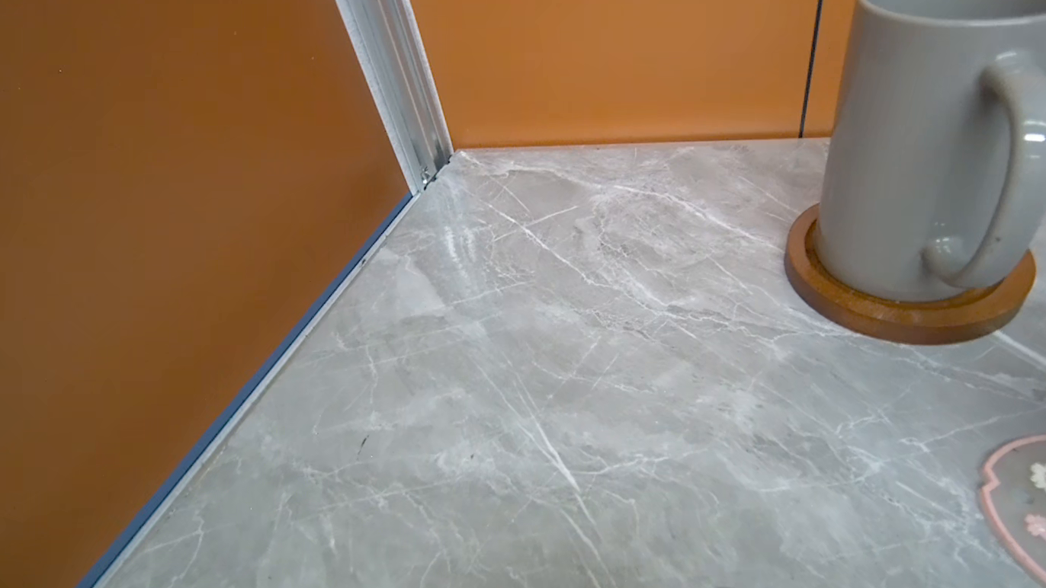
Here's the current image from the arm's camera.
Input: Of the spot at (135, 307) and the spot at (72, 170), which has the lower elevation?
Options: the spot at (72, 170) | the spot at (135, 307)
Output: the spot at (135, 307)
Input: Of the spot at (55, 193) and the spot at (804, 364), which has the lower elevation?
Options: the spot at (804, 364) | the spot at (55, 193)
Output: the spot at (804, 364)
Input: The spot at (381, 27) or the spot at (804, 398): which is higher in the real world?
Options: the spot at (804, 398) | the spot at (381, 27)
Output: the spot at (381, 27)
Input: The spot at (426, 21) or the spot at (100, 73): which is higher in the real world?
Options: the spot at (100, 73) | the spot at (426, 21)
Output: the spot at (100, 73)
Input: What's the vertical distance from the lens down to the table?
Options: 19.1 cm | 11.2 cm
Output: 19.1 cm
